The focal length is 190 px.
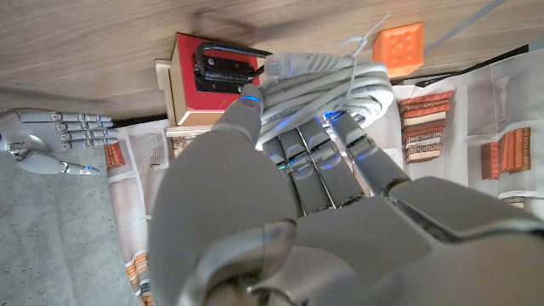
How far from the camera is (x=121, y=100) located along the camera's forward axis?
53.8 centimetres

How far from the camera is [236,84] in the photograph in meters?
0.278

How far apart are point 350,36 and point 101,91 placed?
1.772ft

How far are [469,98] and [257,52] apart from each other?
69.5cm

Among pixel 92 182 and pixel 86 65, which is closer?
pixel 86 65

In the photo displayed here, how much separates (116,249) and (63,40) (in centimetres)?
111.6

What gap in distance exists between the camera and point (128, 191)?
85.0 centimetres

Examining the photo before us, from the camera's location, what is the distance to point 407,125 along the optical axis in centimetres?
60.3

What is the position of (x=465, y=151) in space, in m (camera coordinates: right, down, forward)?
(0.598, -0.030, 0.585)

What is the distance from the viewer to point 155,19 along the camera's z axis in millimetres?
210

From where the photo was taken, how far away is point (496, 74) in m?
0.515

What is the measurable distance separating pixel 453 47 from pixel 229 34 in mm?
431

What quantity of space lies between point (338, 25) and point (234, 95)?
0.169 metres

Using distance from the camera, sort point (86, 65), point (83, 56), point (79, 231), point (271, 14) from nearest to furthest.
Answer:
point (271, 14) < point (83, 56) < point (86, 65) < point (79, 231)

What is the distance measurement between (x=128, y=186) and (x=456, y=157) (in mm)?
1259

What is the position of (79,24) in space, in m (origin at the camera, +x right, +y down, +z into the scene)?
(-0.213, -0.140, 0.207)

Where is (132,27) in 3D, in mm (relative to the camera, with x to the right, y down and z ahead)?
(-165, -146, 221)

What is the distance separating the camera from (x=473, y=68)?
52.0 cm

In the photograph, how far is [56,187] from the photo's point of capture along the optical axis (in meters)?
0.775

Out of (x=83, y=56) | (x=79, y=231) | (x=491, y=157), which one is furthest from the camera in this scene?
(x=79, y=231)

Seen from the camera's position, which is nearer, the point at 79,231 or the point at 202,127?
the point at 202,127

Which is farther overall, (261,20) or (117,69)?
(117,69)

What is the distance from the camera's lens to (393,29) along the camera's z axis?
278mm
